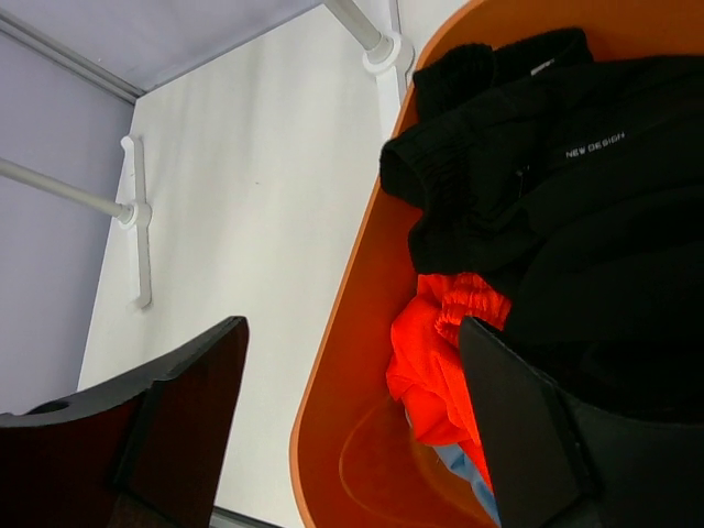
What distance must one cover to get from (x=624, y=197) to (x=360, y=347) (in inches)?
7.32

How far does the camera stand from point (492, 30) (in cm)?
29.0

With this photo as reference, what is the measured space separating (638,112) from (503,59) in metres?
0.092

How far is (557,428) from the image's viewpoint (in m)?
0.076

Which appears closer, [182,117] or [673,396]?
[673,396]

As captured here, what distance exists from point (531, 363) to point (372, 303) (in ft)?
0.687

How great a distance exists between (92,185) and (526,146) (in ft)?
2.846

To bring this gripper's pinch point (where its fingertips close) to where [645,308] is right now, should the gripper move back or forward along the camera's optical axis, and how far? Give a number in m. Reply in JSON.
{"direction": "forward", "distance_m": 0.042}

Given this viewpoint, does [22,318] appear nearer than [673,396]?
No

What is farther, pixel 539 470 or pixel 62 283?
pixel 62 283

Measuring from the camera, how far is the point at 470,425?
10.43 inches

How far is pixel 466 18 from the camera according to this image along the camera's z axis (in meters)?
0.282

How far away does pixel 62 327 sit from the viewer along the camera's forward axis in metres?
0.786

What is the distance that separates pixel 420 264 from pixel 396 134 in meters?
0.089

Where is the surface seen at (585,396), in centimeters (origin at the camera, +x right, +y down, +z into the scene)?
(4.1, 2.3, 7.7)

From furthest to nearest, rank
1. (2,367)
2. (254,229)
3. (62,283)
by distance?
(62,283)
(2,367)
(254,229)

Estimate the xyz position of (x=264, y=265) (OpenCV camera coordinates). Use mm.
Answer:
(-123, -4, 576)

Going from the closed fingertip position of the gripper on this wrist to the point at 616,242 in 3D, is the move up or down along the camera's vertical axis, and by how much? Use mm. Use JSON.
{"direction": "up", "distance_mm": 33}

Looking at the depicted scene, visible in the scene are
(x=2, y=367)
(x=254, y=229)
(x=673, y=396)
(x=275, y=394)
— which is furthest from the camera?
(x=2, y=367)

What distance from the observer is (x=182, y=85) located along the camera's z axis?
813 millimetres

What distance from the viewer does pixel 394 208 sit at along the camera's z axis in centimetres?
30.2

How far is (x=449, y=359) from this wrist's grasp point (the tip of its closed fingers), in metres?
0.133

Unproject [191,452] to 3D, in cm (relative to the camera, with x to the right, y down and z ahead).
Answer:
(-3.8, 4.2, 9.9)

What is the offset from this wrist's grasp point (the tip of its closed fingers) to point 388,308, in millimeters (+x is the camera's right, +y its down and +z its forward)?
(26, 10, 173)

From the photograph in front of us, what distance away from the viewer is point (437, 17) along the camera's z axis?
0.512m

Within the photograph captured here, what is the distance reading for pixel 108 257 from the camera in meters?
0.815

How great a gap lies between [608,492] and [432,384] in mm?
221
